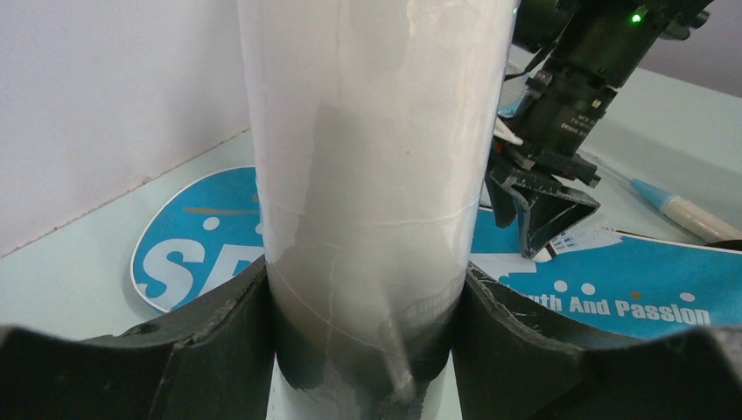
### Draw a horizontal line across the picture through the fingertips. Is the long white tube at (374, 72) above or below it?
In the picture, the long white tube at (374, 72) is above the fingertips.

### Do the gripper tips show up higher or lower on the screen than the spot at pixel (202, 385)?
The gripper tips are higher in the image.

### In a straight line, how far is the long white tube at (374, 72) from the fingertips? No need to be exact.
About 4 in from the long white tube at (374, 72).

